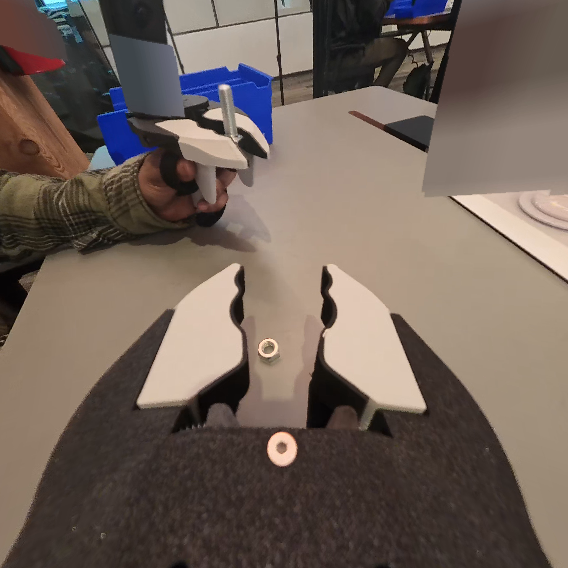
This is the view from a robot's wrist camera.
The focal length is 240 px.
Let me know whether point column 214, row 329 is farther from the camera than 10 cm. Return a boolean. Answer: false
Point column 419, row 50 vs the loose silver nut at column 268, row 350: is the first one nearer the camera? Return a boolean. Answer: false
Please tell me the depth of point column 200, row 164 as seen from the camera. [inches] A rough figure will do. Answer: around 8 in
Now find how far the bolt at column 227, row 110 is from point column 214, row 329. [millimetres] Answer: around 164 mm
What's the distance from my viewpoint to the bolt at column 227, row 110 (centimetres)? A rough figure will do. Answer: around 17 cm
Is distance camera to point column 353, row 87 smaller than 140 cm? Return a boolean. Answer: false
